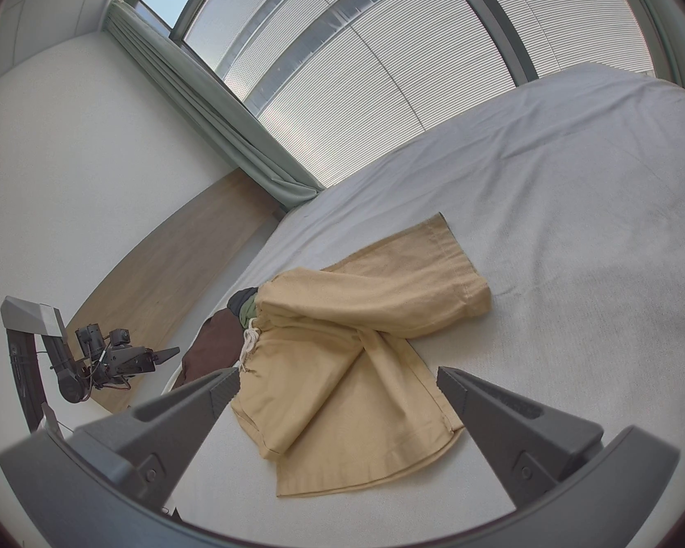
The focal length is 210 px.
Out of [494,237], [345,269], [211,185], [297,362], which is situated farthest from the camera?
[211,185]

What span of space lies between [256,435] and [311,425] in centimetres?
11.0

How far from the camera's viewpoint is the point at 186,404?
0.051 m

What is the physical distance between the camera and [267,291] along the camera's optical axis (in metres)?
0.420

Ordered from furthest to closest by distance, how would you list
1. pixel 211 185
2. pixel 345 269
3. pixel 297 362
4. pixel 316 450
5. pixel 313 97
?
pixel 211 185
pixel 313 97
pixel 345 269
pixel 297 362
pixel 316 450

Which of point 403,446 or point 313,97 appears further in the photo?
point 313,97

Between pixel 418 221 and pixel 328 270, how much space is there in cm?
20.9

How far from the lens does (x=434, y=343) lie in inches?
7.91

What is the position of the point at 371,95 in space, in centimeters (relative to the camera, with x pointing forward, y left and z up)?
(87.5, -15.3, 91.0)

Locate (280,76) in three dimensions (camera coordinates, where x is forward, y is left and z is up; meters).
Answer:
(0.874, 0.344, 1.102)

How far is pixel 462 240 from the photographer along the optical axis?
26.9 cm

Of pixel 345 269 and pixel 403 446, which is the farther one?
pixel 345 269

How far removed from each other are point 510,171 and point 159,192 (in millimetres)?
1416

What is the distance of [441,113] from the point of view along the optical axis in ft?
2.776

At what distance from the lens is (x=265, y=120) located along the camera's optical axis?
1070 millimetres

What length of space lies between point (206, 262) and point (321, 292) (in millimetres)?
904

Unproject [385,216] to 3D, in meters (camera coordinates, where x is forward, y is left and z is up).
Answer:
(0.472, -0.100, 0.131)

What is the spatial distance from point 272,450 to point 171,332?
2.845 feet

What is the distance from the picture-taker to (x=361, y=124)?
0.995 m

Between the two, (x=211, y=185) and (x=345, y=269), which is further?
(x=211, y=185)

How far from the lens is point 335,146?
111.7 cm

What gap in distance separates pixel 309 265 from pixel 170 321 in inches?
29.29

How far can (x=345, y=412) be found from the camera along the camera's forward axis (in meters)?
0.209
